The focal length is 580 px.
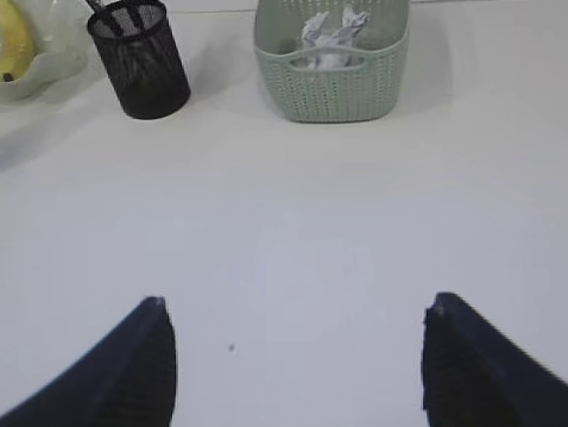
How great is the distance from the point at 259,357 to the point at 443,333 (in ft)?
1.11

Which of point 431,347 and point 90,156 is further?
point 90,156

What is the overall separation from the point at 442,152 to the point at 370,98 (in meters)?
0.09

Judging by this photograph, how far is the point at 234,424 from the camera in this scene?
0.40 metres

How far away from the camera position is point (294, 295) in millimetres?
459

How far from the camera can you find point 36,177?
0.60 m

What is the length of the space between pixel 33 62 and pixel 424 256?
18.63 inches

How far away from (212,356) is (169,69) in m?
0.32

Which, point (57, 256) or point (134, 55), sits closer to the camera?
point (57, 256)

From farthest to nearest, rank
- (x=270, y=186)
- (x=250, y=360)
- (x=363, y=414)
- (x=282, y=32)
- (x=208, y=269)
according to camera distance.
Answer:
(x=282, y=32) → (x=270, y=186) → (x=208, y=269) → (x=250, y=360) → (x=363, y=414)

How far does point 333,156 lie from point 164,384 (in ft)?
1.52

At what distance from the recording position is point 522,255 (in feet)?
1.49

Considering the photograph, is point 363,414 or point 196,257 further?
point 196,257

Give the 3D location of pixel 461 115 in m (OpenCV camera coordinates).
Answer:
(0.177, -0.097, 0.574)

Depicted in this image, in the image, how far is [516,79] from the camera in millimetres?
600

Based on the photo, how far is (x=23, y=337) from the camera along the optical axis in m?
0.47

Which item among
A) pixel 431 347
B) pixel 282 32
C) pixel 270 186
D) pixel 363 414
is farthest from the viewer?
pixel 282 32

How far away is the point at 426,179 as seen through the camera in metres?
0.52

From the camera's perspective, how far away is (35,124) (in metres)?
0.66

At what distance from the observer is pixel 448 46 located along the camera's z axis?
0.65m

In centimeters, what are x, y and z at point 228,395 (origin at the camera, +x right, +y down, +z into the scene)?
(-3.8, 12.6, 41.3)

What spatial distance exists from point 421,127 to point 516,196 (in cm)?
12.2

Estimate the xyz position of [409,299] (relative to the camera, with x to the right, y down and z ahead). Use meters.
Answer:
(0.095, 0.065, 0.443)
